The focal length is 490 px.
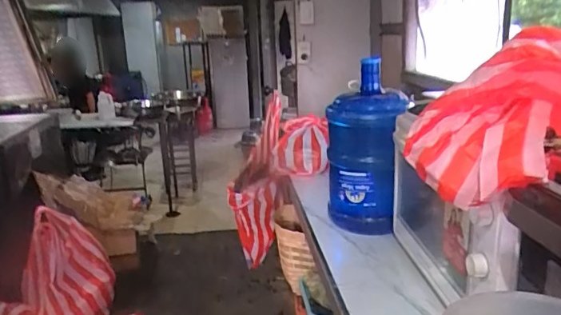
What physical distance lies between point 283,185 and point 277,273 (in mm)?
599

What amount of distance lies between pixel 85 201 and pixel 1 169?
2.193ft

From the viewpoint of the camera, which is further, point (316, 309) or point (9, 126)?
point (9, 126)

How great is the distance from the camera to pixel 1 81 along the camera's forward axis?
2.580 meters

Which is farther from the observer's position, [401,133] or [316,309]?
[316,309]

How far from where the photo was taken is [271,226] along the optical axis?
6.771 feet

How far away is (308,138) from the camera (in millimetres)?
1902

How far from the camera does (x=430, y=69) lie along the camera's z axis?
239.4 cm

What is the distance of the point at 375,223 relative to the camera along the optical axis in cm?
141.3

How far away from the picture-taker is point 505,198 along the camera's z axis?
0.726m

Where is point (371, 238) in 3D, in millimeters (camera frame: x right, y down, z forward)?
(260, 232, 1402)

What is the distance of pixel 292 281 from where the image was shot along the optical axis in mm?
2081

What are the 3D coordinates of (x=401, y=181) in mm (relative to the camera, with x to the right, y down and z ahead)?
(324, 63, 1313)

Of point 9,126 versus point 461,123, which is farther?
point 9,126

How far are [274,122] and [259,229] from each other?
0.608 m

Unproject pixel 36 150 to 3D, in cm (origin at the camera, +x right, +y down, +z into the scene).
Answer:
(-123.9, -3.4, 248.7)

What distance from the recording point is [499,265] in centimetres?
79.5

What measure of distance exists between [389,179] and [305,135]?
62.7cm

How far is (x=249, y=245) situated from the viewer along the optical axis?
6.722 ft

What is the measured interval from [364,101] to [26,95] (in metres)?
1.990

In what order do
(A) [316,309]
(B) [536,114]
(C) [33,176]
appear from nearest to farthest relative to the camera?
(B) [536,114], (A) [316,309], (C) [33,176]

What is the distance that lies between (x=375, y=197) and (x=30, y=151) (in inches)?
73.27

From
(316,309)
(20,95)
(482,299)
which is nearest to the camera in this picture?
(482,299)
